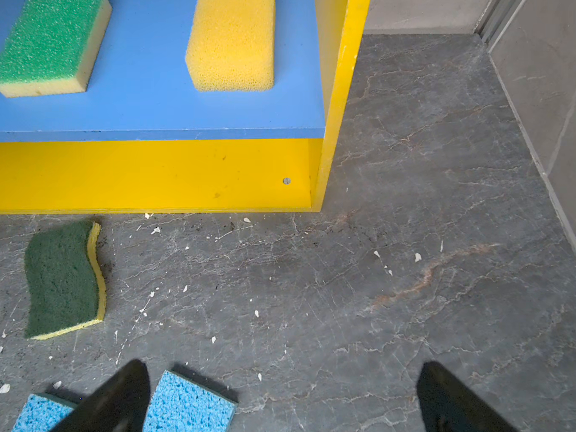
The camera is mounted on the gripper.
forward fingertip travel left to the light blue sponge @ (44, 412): 9.0 centimeters
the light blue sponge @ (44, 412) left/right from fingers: left by 22.2 centimeters
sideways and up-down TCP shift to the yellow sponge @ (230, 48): left by 4.9 centimeters / up by 9.5 centimeters
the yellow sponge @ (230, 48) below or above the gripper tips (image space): above
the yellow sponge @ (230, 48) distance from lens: 23.5 centimeters
